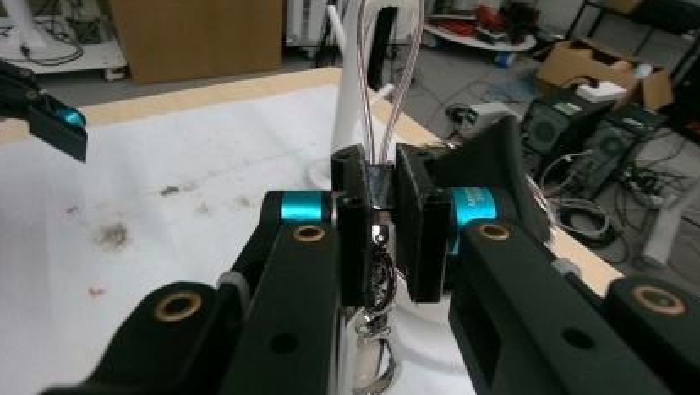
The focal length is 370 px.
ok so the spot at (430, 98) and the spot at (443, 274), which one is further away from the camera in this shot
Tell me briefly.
The spot at (430, 98) lies farther out.
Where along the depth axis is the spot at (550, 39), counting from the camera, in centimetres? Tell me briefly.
Estimated at 274 centimetres.
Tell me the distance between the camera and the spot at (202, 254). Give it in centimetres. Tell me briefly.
Roughly 31 centimetres from the viewpoint.
